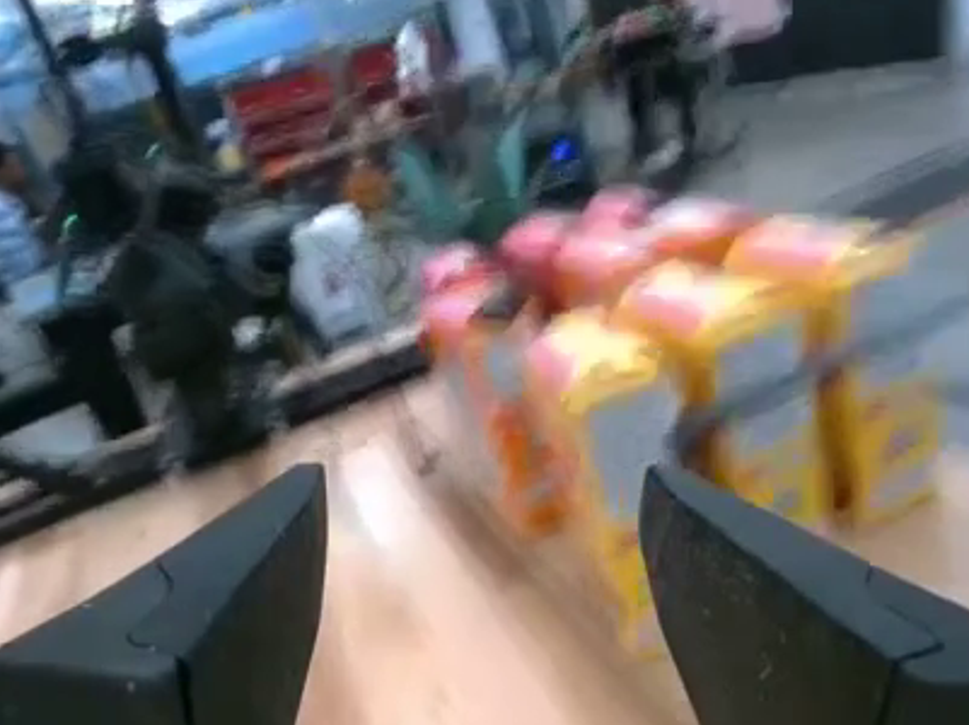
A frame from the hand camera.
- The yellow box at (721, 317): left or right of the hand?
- The answer is right.
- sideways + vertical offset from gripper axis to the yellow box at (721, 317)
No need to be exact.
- It's 11cm right and 3cm down in the gripper's frame.
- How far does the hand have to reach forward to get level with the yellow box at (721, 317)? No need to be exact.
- About 19cm.
